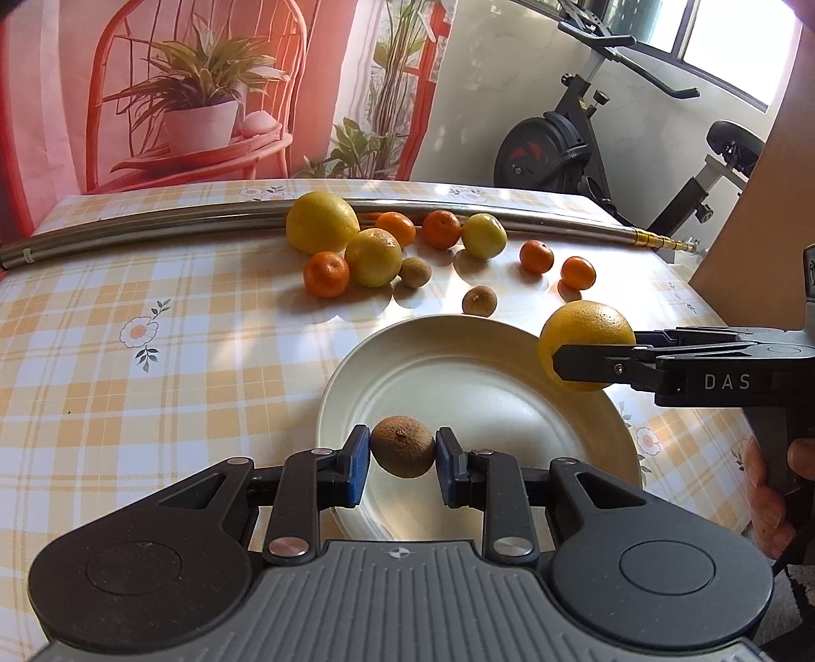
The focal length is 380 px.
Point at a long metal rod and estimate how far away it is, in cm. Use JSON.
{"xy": [152, 226], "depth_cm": 28.5}
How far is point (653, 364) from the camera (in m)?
0.138
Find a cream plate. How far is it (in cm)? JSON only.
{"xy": [509, 356], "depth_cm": 26.3}
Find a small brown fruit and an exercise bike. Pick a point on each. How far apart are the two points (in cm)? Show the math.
Small brown fruit: at (402, 446), depth ~ 14.1 cm
Exercise bike: at (570, 147), depth ~ 106.1 cm
Offset in the image plane ~ 90.2 cm
Depth offset = 106.1 - 14.1 = 92.0 cm
Straight-line distance = sqrt(offset in the image plane**2 + depth offset**2) = sqrt(90.2**2 + 92.0**2) = 128.8 cm
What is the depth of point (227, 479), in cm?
8.4
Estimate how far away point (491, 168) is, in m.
1.538
